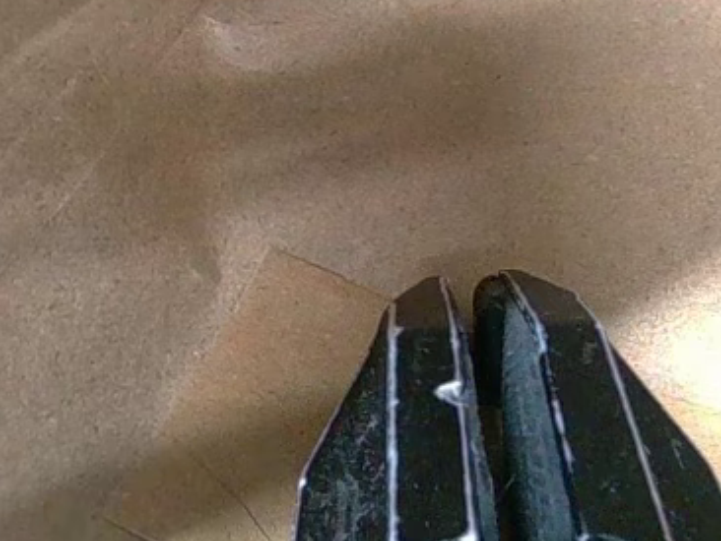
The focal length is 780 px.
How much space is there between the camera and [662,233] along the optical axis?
10.6 centimetres

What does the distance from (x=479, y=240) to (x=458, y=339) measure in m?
0.032

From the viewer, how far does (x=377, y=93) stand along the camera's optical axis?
0.113 m

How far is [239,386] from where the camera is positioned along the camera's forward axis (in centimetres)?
9.9

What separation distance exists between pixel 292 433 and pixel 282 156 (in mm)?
38

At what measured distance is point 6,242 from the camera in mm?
90

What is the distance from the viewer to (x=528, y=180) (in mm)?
109

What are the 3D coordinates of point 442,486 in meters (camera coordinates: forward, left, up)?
(0.064, -0.007, -0.018)

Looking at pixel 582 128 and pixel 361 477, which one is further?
pixel 582 128

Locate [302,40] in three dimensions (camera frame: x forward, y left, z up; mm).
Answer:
(114, 9, 34)

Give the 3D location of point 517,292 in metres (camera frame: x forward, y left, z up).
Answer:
(0.085, -0.017, -0.002)

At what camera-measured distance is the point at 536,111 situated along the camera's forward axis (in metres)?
0.112

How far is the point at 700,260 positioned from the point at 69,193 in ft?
0.270

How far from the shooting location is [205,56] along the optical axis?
110 mm

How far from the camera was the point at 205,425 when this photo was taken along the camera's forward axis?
0.097 meters

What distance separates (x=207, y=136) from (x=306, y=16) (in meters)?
0.024

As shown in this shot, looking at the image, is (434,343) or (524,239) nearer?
(434,343)

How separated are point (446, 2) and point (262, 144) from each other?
3.6 cm

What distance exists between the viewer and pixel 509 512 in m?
0.078

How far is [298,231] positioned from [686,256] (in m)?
0.053

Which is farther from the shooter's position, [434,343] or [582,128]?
[582,128]
